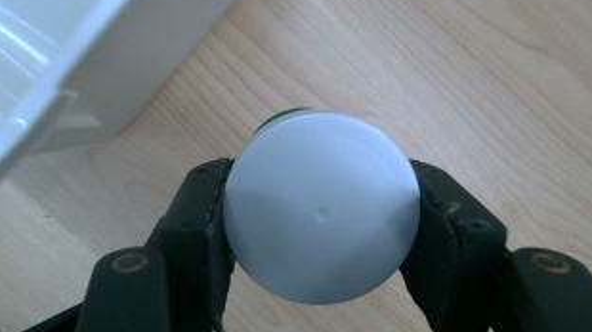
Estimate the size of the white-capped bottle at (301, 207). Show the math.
Real span: about 4.0 cm
Endpoints: (224, 207), (419, 207)
Apparent span = 419 - 224 = 195 px
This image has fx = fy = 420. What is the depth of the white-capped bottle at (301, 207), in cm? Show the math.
Distance from the camera = focal length * real span / apparent span = 420 * 4.0 / 195 = 8.6 cm
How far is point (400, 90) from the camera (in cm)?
24.1
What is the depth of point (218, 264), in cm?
7.9
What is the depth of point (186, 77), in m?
0.238
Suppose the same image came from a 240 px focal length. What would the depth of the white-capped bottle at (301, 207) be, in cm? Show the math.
Distance from the camera = focal length * real span / apparent span = 240 * 4.0 / 195 = 4.9 cm
